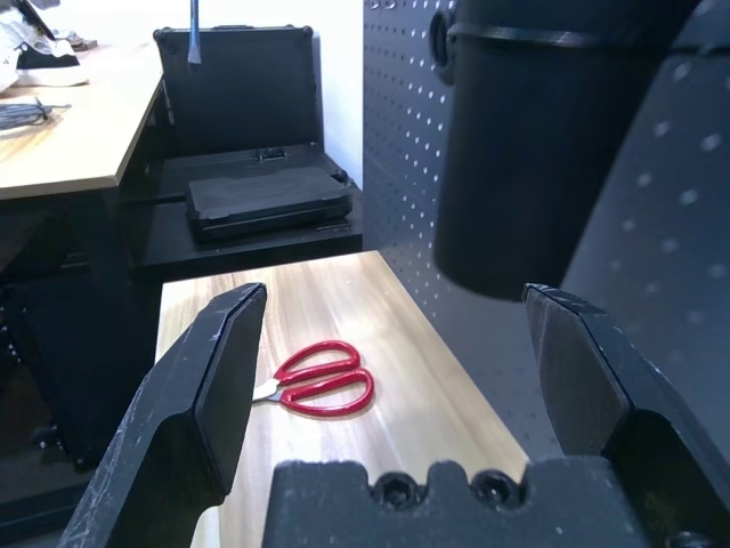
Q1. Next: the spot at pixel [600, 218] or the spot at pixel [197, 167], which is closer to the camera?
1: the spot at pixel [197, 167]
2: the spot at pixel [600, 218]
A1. 2

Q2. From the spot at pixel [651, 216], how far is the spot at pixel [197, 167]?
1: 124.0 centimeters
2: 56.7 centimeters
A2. 1

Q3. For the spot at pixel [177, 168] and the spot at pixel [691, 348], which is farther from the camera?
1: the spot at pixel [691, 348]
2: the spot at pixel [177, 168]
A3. 2

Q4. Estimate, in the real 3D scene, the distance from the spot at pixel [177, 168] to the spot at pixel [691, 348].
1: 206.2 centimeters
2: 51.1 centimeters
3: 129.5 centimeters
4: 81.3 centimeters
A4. 3

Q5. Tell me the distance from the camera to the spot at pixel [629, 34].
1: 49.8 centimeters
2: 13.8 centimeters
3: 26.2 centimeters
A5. 2

